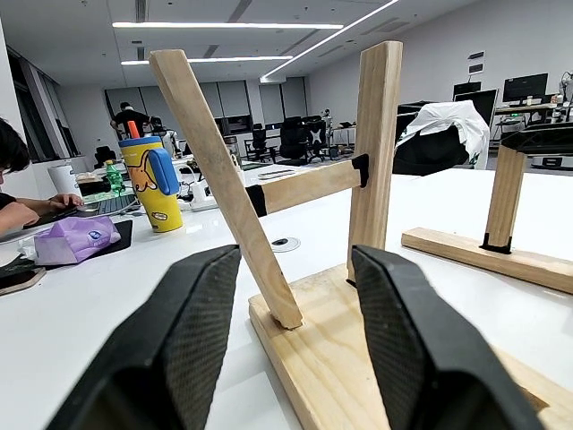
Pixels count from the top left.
relative depth point (238, 239) wrt point (157, 58) - 4.4 cm
relative depth point (429, 184) wrt point (337, 304) - 42.2 cm
relative depth point (188, 110) wrt point (183, 290) - 10.2 cm
point (372, 80) camera distance - 22.9 cm
